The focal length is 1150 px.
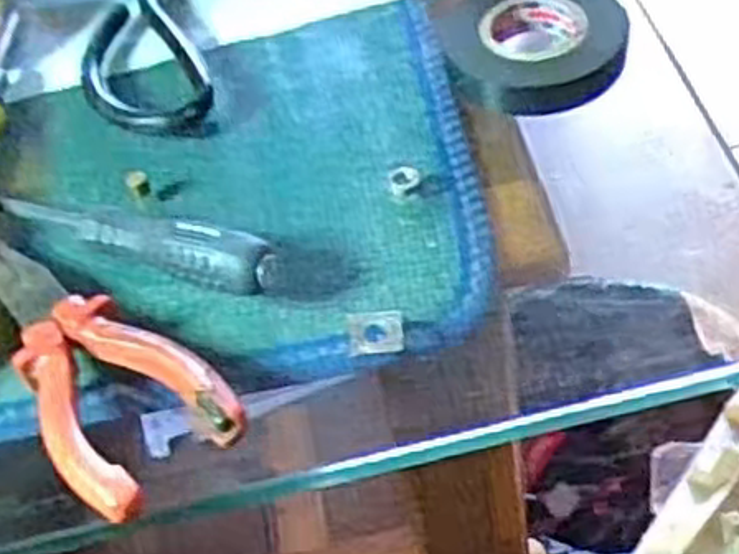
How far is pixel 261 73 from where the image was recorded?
483mm

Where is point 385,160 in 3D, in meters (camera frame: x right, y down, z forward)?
(0.006, -0.044, 0.438)

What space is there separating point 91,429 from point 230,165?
0.416 feet

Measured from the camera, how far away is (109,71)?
0.495 m

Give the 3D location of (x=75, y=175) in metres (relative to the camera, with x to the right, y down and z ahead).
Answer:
(-0.118, -0.040, 0.465)

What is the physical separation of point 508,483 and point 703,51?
1.129 metres

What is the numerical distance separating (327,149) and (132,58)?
0.112 meters

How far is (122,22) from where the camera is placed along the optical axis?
1.668 feet

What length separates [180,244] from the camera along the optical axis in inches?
15.38

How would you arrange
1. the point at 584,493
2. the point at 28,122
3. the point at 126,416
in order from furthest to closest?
the point at 584,493, the point at 28,122, the point at 126,416

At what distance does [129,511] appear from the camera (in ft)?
1.063

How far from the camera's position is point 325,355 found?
0.384m

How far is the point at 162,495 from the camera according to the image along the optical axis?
0.383 metres

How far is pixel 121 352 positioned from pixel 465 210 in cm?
13.3

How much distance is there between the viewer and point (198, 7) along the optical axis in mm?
525

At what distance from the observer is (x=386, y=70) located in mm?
472

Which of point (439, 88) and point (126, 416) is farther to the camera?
point (439, 88)

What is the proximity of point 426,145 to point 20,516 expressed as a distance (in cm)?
20.0

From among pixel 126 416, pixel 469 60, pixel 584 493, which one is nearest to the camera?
pixel 126 416

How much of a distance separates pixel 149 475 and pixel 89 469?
0.052 metres

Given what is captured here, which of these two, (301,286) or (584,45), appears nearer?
(301,286)

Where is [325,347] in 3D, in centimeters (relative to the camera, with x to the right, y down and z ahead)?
(-1.5, 2.4, 38.7)

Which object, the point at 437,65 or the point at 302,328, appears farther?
the point at 437,65
